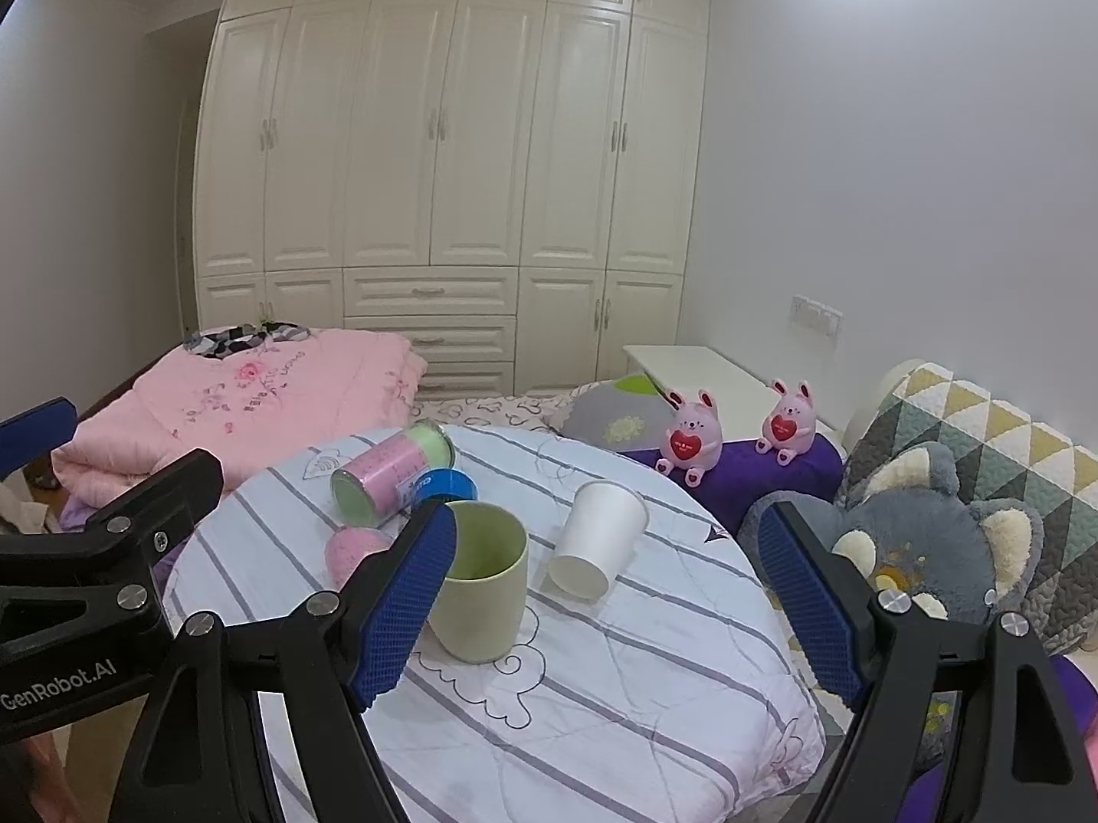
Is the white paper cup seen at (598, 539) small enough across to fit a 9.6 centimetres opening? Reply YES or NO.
YES
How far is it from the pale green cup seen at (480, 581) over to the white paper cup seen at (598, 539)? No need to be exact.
That's roughly 5 inches.
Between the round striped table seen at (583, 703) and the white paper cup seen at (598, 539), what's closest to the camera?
The round striped table is in front.
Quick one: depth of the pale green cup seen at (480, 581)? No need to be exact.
I'd say 10 inches.
